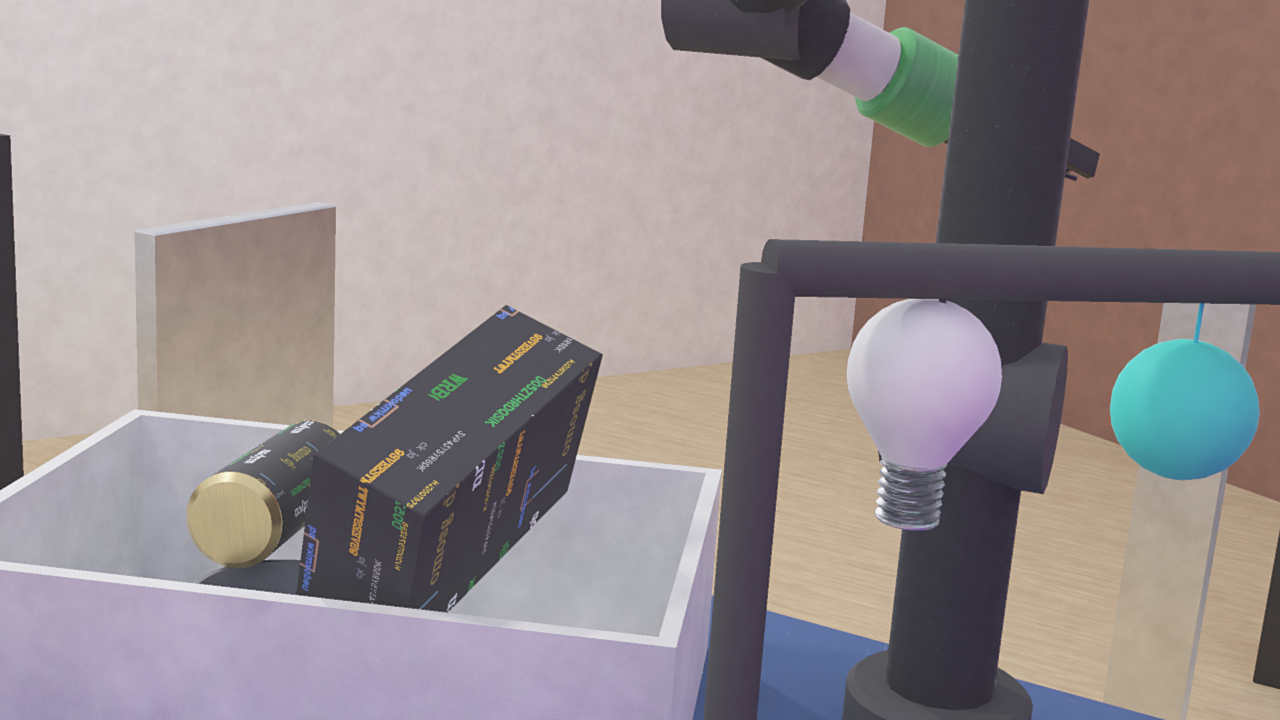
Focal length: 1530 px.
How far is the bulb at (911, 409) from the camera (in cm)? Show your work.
True span ≈ 5.0 cm
Edges: (847, 379), (969, 437)
Span in the image = √((969 − 847)² + (437 − 379)²) = 135 px
Depth = focal length × true span ÷ span in the image = 1530 × 5.0 ÷ 135 = 56.7 cm
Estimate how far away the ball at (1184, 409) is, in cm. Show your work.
True span ≈ 5.5 cm
Edges: (1110, 409), (1258, 409)
Span in the image = 1258 − 1110 = 148 px
Depth = focal length × true span ÷ span in the image = 1530 × 5.5 ÷ 148 = 56.9 cm
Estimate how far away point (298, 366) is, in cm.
333.1
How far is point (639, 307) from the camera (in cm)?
489.4
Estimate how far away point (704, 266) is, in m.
5.000
